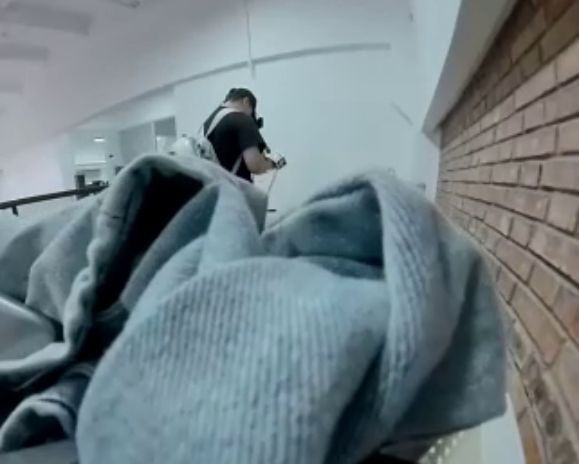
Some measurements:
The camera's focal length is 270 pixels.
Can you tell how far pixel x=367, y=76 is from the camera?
From the viewpoint of this photo, pixel x=367, y=76 is 2.28 meters away.
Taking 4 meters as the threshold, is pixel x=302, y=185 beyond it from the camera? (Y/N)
N
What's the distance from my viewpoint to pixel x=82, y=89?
The distance from the camera to pixel x=82, y=89 is 3.22 meters.
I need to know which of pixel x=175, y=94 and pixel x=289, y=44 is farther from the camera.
Of the pair pixel x=175, y=94 and pixel x=289, y=44, the one farther out is pixel x=175, y=94.
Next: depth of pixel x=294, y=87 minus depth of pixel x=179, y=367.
The depth offset of pixel x=294, y=87 relative to pixel x=179, y=367 is 2.44 meters.
